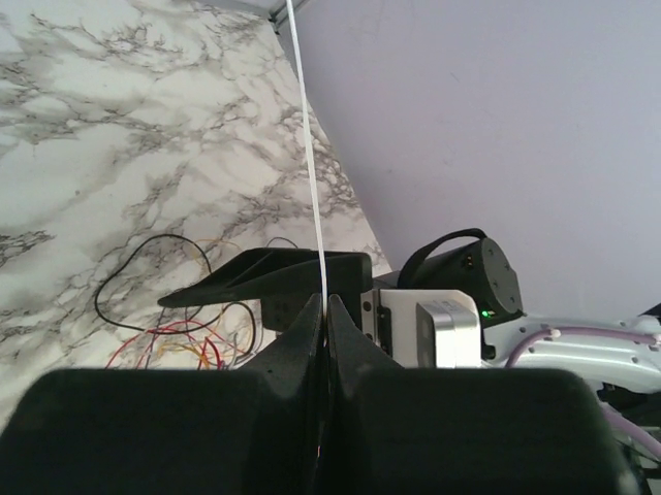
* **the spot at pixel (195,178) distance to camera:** 54.7cm.
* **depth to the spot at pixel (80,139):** 44.4cm.
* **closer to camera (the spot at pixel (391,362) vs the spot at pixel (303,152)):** The spot at pixel (391,362).
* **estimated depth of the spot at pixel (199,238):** 52.0cm.
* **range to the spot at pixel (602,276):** 72.4cm.
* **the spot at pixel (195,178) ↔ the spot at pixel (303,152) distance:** 26.2cm.
